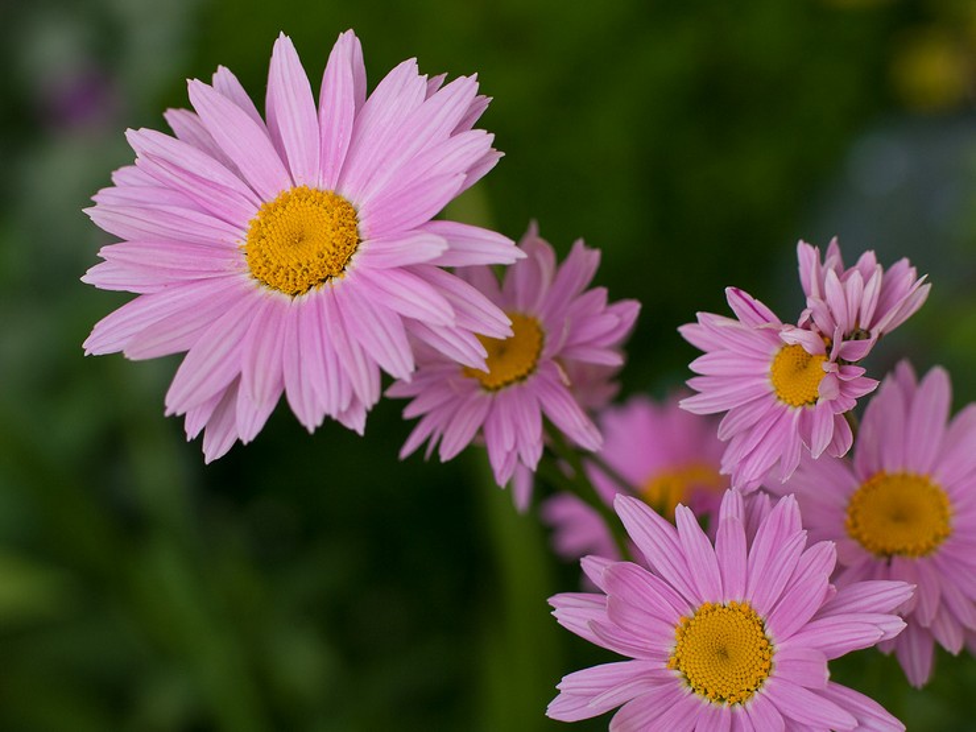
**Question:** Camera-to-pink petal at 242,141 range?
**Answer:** 0.257 metres

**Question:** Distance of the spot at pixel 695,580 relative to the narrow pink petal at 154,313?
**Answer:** 0.086 metres

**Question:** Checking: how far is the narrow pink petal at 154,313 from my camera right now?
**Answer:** 0.250 metres

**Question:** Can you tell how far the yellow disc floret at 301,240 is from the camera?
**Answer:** 0.260 metres

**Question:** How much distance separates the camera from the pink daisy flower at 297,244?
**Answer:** 0.259 metres

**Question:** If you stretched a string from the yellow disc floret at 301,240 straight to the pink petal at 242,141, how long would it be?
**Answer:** 0.017 metres

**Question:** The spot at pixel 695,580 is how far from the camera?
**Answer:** 0.243 metres

